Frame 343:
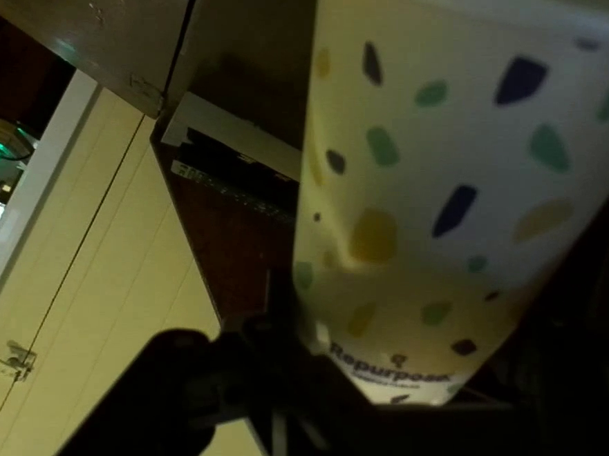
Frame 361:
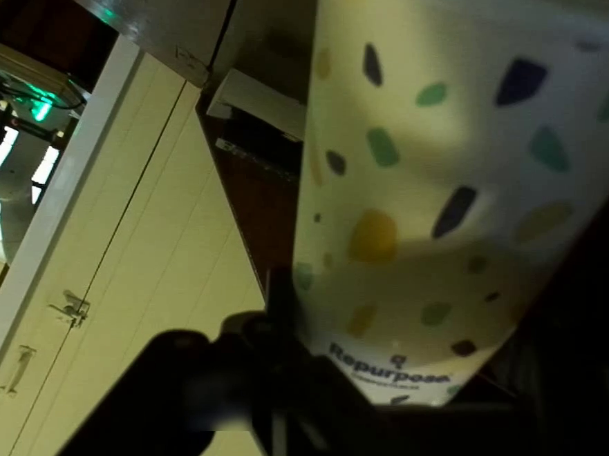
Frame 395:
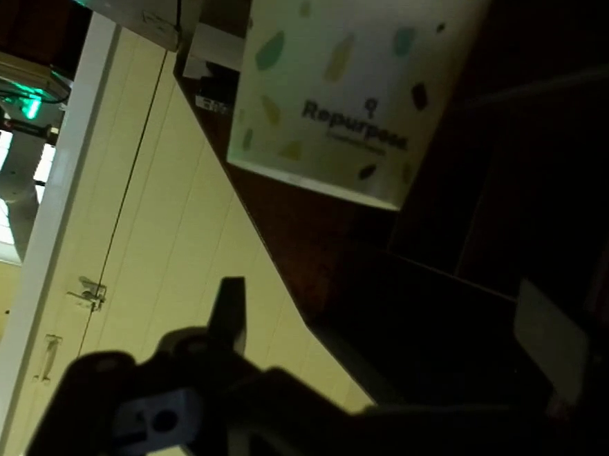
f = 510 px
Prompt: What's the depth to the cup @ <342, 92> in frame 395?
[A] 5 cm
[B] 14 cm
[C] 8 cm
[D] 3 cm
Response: [B]

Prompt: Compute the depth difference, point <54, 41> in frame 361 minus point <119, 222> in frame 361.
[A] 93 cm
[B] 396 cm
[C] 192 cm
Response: [A]

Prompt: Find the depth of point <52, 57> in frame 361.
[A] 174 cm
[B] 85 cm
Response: [A]

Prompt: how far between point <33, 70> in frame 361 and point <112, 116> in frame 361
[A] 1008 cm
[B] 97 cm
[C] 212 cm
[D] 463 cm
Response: [B]

